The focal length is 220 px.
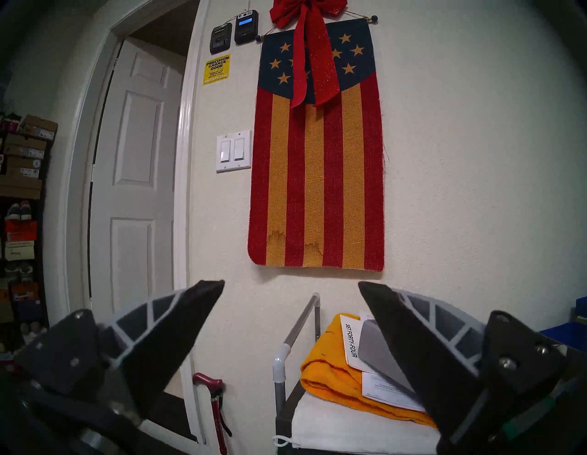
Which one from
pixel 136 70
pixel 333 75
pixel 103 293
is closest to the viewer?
pixel 333 75

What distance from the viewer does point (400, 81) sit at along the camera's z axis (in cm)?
52.2

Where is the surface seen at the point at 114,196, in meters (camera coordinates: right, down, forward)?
(-0.994, -0.166, 1.129)

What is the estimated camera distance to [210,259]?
64.8 cm

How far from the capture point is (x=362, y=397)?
205 mm

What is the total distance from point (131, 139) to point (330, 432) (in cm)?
157.8

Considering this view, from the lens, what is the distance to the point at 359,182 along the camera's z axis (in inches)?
21.05

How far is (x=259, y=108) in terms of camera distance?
612 mm

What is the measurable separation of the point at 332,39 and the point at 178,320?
2.543 ft

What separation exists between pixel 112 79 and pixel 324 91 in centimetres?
139.2

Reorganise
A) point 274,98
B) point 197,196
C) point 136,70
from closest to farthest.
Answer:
1. point 274,98
2. point 197,196
3. point 136,70

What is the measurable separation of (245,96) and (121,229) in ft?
3.426

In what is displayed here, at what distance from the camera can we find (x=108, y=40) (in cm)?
100.9

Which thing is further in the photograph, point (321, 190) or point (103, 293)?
point (103, 293)

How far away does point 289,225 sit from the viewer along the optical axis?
1.895 feet

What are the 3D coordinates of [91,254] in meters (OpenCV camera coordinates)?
(-1.072, 0.150, 1.035)

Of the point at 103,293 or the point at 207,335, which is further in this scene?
the point at 103,293

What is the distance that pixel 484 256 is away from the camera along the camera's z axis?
1.479ft

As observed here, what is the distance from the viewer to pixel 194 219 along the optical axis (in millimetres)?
671

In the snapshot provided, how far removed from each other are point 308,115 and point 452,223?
442 millimetres

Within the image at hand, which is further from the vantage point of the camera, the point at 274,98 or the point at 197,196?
the point at 197,196

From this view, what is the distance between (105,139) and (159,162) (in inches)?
13.01

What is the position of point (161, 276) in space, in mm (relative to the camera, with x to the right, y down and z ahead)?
(-795, 306, 1291)
